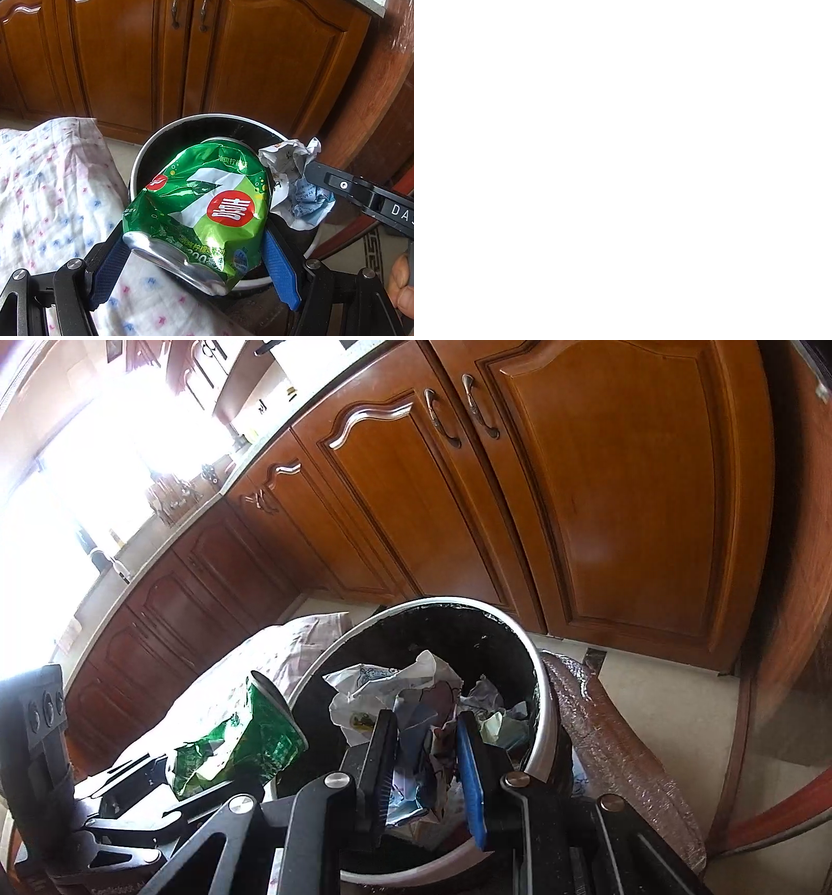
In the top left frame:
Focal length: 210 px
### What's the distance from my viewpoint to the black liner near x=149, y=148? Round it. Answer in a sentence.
From the viewpoint of this photo, the black liner near x=149, y=148 is 21 centimetres away.

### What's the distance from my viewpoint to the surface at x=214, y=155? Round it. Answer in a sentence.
From the viewpoint of this photo, the surface at x=214, y=155 is 12 centimetres away.

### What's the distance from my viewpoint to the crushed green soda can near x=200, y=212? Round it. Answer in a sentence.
From the viewpoint of this photo, the crushed green soda can near x=200, y=212 is 10 centimetres away.

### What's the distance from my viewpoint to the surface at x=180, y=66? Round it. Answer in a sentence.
From the viewpoint of this photo, the surface at x=180, y=66 is 54 centimetres away.

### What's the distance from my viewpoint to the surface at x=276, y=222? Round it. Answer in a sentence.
From the viewpoint of this photo, the surface at x=276, y=222 is 11 centimetres away.

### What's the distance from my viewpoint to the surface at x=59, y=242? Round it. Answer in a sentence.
From the viewpoint of this photo, the surface at x=59, y=242 is 15 centimetres away.

